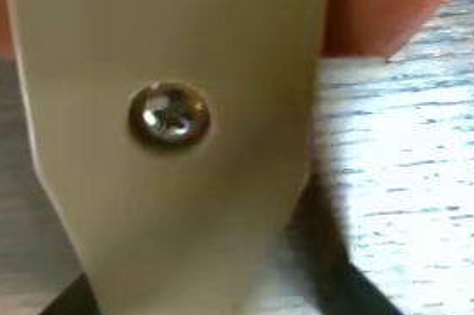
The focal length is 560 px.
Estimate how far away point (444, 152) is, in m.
0.086
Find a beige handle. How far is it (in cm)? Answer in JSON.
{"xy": [162, 34], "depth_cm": 5.9}
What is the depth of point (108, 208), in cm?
6.9
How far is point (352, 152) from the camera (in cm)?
8.6
